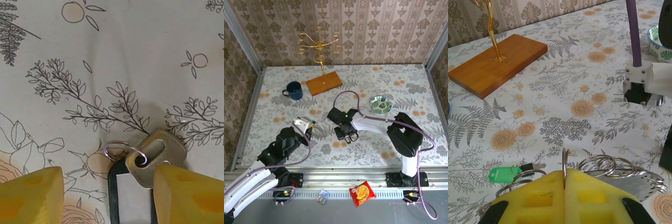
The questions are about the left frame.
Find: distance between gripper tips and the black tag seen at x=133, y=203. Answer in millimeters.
37
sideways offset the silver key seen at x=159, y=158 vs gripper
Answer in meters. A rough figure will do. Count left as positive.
-0.02
